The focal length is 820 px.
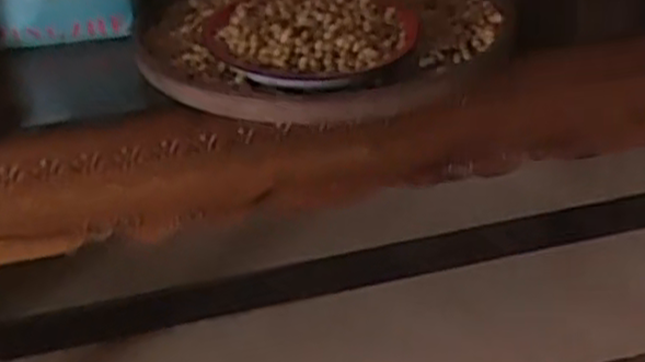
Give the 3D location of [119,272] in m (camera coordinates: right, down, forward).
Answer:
(-0.495, 0.225, 2.011)

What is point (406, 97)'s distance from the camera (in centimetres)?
111.9

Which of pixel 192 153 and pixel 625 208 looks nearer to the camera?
pixel 192 153

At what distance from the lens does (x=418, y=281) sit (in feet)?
7.577

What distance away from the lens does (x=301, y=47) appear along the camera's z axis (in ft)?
3.849

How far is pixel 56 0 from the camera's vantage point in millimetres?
1221

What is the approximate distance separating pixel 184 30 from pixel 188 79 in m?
0.183

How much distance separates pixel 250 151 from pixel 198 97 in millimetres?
151

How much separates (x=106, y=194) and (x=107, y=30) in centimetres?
28.7

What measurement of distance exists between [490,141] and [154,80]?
53.5 centimetres

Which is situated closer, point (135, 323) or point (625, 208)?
point (135, 323)

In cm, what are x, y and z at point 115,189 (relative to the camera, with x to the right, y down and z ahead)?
(-30.0, 1.3, 119.0)

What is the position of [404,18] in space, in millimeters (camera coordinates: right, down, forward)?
(132, -261, 1309)

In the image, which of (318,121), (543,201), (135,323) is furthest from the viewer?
(543,201)

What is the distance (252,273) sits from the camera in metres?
2.239

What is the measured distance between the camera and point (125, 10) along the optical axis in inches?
50.94

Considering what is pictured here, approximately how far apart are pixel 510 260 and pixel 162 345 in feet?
3.317

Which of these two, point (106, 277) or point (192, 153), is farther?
point (106, 277)

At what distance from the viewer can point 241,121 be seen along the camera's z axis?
1.147 meters

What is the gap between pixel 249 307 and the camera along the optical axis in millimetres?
2300

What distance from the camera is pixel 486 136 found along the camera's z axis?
4.225ft

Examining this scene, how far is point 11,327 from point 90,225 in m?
1.080

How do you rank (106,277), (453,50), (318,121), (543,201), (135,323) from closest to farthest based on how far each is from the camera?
(318,121) < (453,50) < (106,277) < (135,323) < (543,201)
